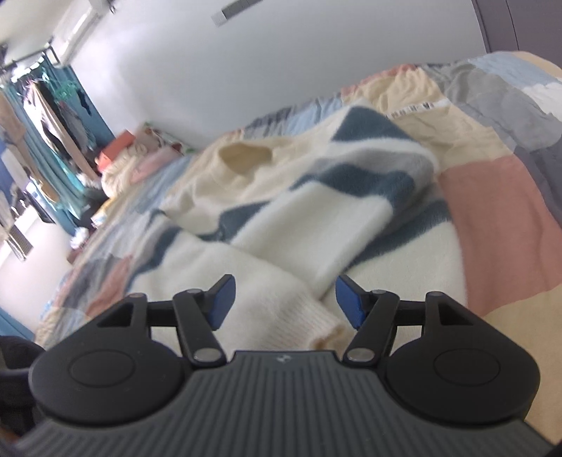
**What's the camera depth reading for pixel <431, 78>? Use meters. Round it. Leave out the unit.**
0.44

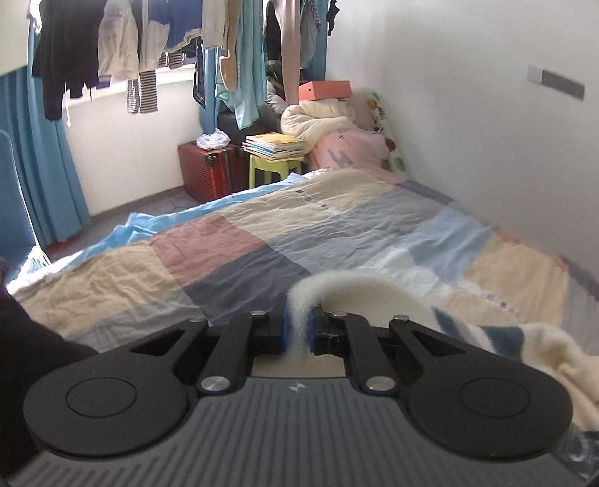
**What's the camera depth reading for the orange box at <324, 90>? Use meters. Round it. Leave out the unit.**
1.49

